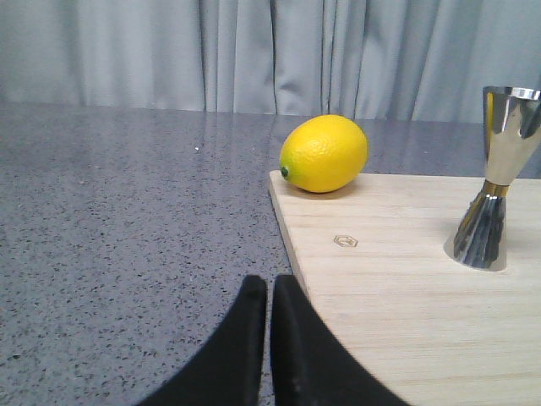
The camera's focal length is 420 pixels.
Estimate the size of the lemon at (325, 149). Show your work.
Real span ≈ 7.3 cm
Edge pixels: (306, 189), (342, 117)
Span in the image = √((342 − 306)² + (189 − 117)²) = 80 px
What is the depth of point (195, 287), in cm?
27.2
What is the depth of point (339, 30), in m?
0.685
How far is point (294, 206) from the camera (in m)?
0.351
